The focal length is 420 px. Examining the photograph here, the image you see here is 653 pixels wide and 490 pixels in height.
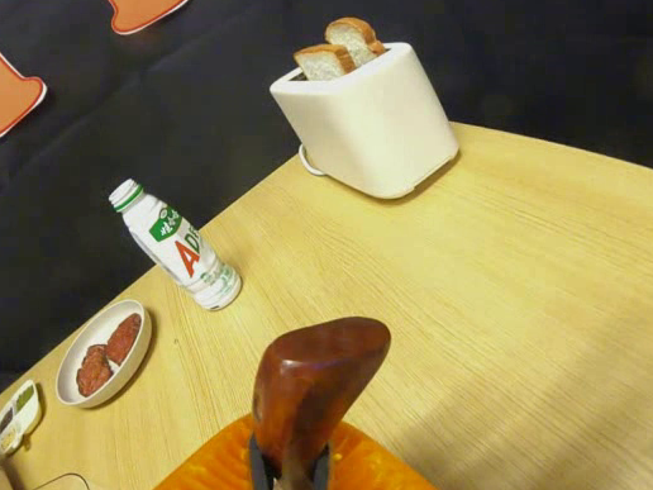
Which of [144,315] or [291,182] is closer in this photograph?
[144,315]

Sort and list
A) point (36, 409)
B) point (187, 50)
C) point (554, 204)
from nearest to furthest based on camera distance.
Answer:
1. point (554, 204)
2. point (36, 409)
3. point (187, 50)

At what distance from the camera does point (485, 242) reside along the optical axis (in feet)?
1.066

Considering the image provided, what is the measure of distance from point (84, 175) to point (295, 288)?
0.474 m

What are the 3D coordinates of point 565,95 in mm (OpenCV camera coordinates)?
(475, -323, 641)

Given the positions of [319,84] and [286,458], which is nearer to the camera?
[286,458]

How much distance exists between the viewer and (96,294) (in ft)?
2.307

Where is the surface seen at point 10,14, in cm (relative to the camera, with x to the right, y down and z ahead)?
(-53.2, -45.2, 41.8)

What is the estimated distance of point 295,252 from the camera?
1.516ft

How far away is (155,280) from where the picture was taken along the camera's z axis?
619mm

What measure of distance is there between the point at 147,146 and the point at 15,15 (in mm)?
394

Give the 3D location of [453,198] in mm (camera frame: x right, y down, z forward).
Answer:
(127, -52, 388)

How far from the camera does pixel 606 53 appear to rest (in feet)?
1.668

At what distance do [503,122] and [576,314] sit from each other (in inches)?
28.56

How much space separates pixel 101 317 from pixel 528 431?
600 mm

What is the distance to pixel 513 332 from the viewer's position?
25.1cm

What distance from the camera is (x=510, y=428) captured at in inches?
7.89

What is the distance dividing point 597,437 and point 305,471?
0.175m

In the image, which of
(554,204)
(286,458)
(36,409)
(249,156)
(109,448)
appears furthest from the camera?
(249,156)

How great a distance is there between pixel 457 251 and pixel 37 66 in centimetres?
70.5

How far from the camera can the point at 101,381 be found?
0.439m

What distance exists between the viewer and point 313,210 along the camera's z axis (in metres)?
0.511

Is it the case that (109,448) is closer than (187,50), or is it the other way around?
(109,448)
